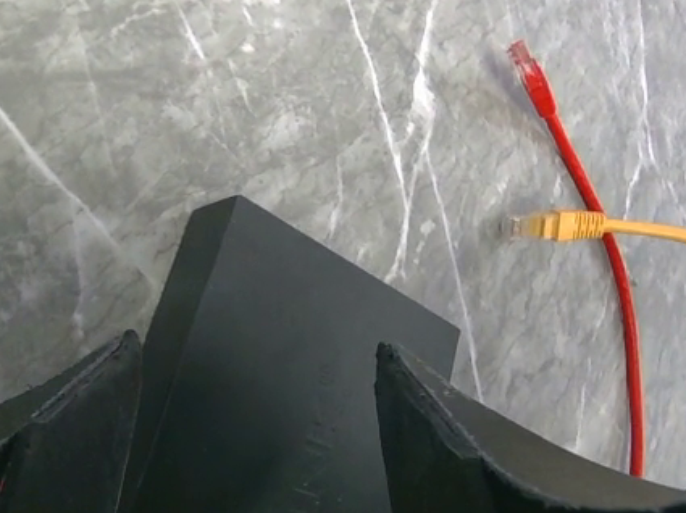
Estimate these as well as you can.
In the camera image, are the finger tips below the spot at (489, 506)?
no
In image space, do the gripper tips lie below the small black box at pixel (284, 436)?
no
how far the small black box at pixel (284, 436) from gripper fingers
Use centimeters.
3.4 centimeters
